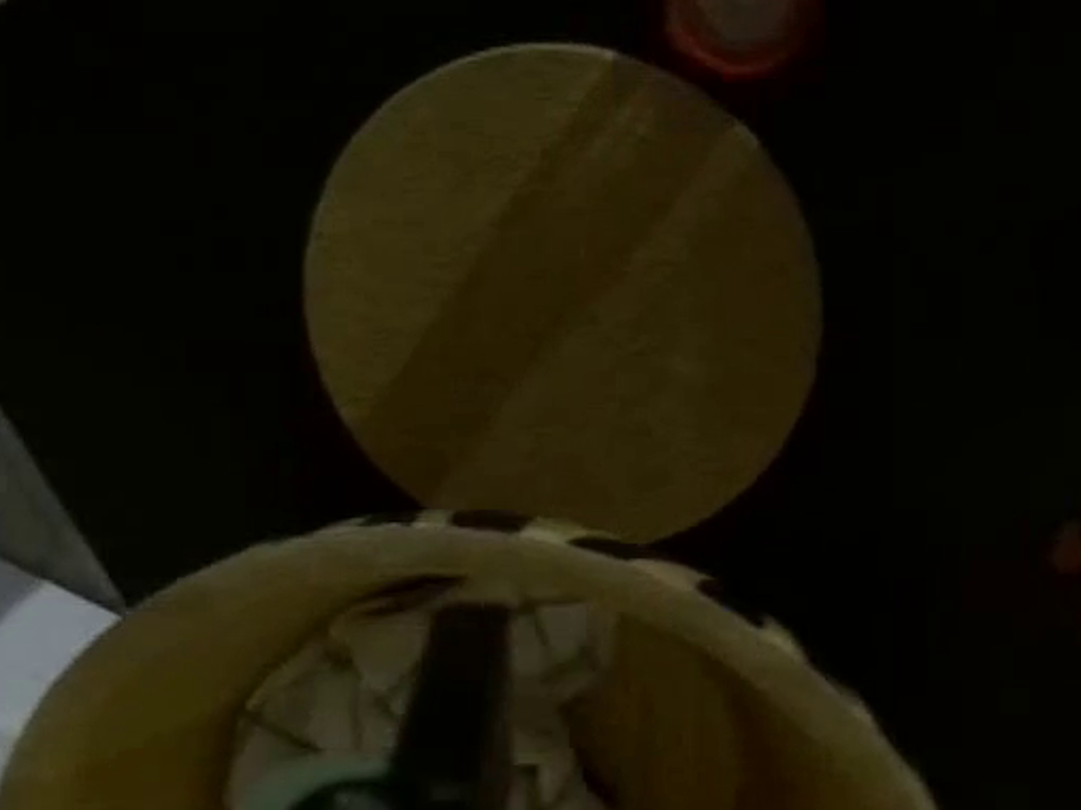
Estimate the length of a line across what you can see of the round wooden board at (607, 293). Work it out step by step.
True size ≈ 18.4 cm
Edges: (306, 240), (822, 332)
Apparent size = √((822 - 306)² + (332 - 240)²) = 524 px
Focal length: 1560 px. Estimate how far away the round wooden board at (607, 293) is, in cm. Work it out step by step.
Depth = focal length · true size / apparent size = 1560 · 18.4 / 524 = 54.8 cm
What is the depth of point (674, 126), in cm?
52.3
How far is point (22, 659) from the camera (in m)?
1.362
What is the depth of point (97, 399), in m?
0.586
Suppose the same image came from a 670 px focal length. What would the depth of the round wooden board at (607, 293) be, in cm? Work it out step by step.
Depth = focal length · true size / apparent size = 670 · 18.4 / 524 = 23.5 cm
